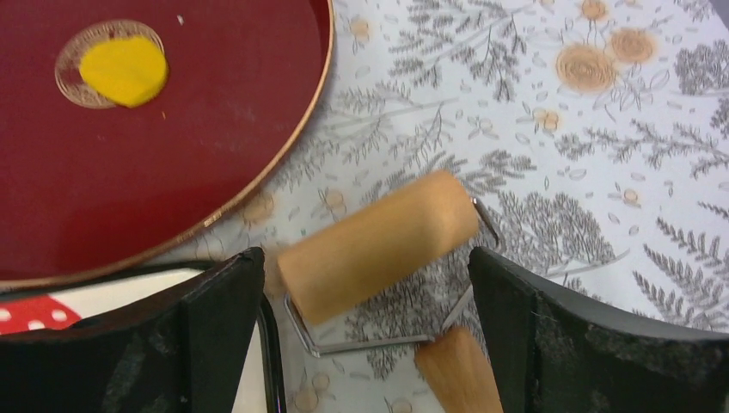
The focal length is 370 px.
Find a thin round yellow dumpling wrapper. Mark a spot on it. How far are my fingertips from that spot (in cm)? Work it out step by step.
Where the fingertips would meet: pixel (365, 256), depth ≈ 14.9 cm
Thin round yellow dumpling wrapper: pixel (122, 68), depth ≈ 23.8 cm
Ahead = object depth - fingertip depth = 23.8 - 14.9 = 8.9 cm
Right of the fingertips ≈ -15.8 cm
Down from the fingertips ≈ -11.1 cm
Distance = √(ahead² + right² + down²) = √(8.9² + (-15.8)² + (-11.1)²) = 21.3 cm
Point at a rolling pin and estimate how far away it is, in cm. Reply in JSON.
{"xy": [338, 268], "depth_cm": 16.3}
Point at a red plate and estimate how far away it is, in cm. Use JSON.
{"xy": [122, 176], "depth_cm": 21.6}
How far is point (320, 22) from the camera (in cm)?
25.0
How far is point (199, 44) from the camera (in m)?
0.250
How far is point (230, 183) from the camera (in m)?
0.214
